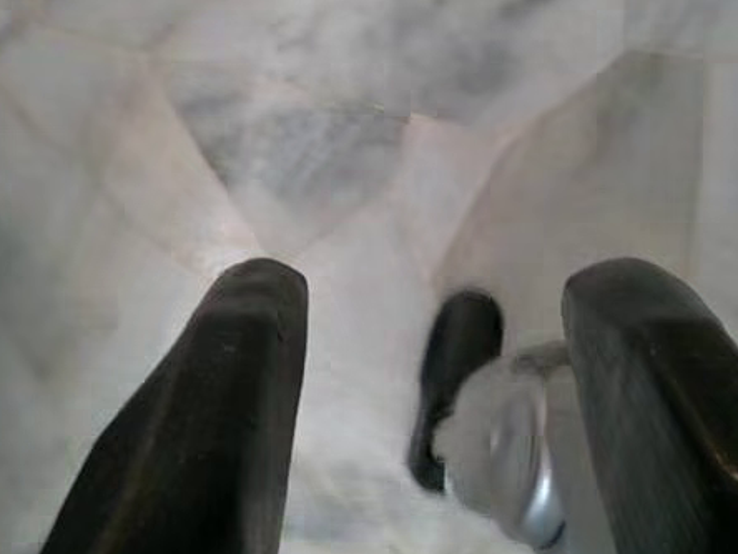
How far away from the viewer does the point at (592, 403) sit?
9.3 cm
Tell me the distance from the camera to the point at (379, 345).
65.2 cm
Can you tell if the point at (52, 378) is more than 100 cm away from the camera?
no
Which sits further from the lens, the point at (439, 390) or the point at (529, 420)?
the point at (439, 390)
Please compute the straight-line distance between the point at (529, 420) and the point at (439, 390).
31.3 cm
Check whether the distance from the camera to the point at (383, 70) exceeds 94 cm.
no
